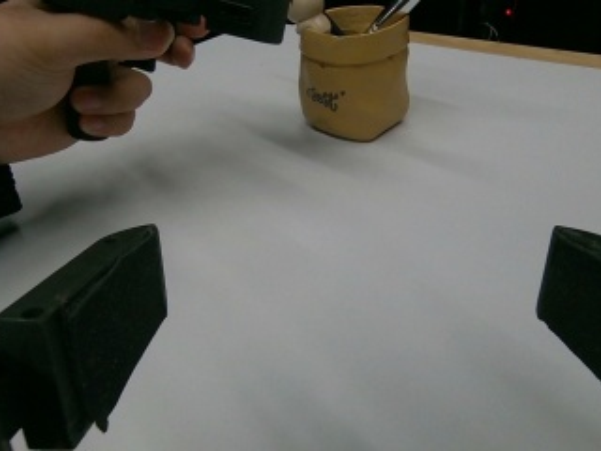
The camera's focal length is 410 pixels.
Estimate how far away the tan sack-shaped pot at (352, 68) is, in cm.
29.5
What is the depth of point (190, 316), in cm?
19.6
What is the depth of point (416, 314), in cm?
18.1
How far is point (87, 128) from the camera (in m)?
0.246
